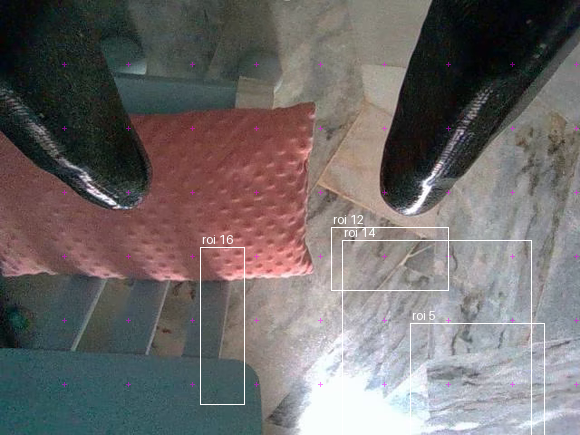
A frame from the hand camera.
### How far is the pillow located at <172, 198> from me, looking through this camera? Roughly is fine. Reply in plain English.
46 cm, roughly.

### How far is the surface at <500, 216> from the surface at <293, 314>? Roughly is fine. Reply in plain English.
My estimate is 62 cm.

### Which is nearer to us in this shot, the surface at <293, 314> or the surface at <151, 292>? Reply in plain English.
The surface at <151, 292> is nearer the lens.

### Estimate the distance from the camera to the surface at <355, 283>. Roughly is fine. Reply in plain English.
Approximately 104 cm.

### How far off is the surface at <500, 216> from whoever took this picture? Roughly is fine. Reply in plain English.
95 cm.

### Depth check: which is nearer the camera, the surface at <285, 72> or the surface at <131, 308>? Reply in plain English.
That would be the surface at <131, 308>.

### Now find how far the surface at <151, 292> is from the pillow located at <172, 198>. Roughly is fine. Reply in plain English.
I'd say 16 cm.

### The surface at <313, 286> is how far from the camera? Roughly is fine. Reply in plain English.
Looks like 104 cm.

